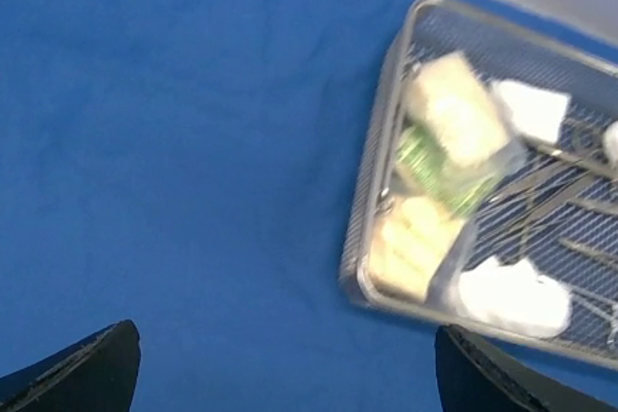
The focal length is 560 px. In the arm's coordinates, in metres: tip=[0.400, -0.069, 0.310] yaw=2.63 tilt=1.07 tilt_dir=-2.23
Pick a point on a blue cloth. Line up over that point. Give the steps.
Blue cloth: pixel (97, 103)
Going straight down, the gripper lands at: (206, 353)
Gap right in the picture ≈ -0.091 m
Gap up in the picture ≈ 0.187 m
Picture right, in the arm's axes = (cos(yaw), sin(yaw)) = (cos(2.63), sin(2.63)) = (-0.872, 0.490)
Picture up, in the arm's axes = (-sin(yaw), cos(yaw)) = (-0.490, -0.872)
Move = gap right × picture right + gap up × picture up = -0.091 × (-0.872, 0.490) + 0.187 × (-0.490, -0.872) = (-0.012, -0.208) m
Goal = tip + move = (0.400, -0.069) + (-0.012, -0.208) = (0.388, -0.277) m
Length of the move = √((-0.012)² + (-0.208)²) = 0.208 m
Lined up before moving (within 0.02 m)? 0.208 ≥ 0.02, so no
